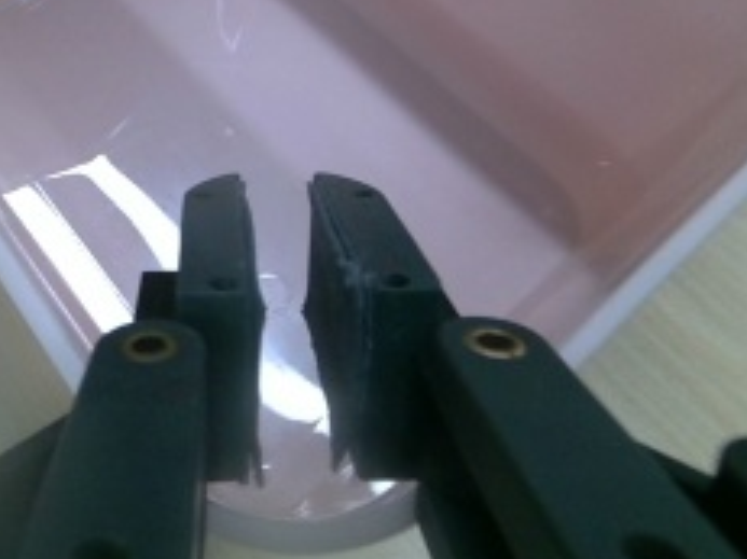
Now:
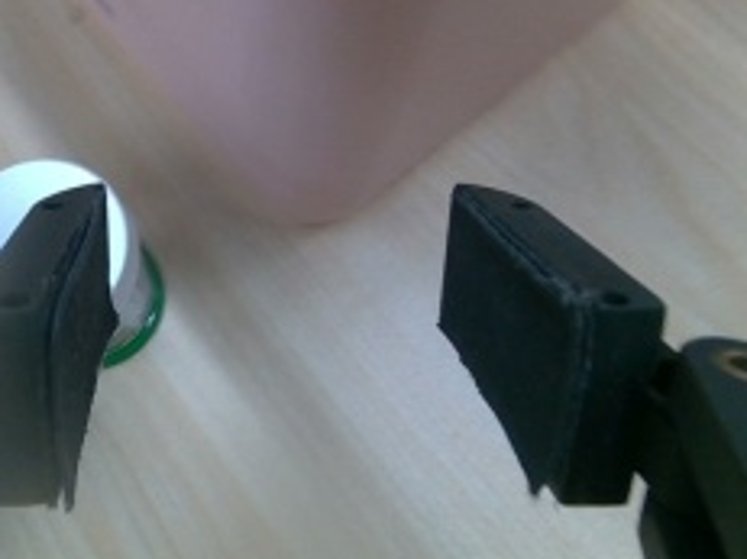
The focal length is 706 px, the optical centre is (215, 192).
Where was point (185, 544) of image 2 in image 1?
out of view
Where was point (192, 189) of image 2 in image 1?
hidden
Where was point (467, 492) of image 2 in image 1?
out of view
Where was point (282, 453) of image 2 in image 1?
out of view
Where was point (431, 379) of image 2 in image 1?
out of view
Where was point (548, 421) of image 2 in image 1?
on the gripper
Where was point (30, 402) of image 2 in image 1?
on the gripper
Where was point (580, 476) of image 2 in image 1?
on the gripper
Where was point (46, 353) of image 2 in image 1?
on the gripper
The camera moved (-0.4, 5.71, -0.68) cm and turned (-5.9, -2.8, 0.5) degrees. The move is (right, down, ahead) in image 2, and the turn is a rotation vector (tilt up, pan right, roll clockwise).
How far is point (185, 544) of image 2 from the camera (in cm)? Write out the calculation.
Match in image 1: out of view, so can't triangulate
Depth by eye ≈ 17.6 cm
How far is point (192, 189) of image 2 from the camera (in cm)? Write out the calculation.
Match in image 1: hidden, so can't triangulate
Depth by eye ≈ 21.0 cm
